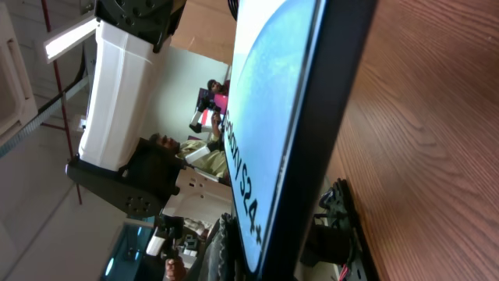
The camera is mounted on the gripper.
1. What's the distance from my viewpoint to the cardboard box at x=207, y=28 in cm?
92.5
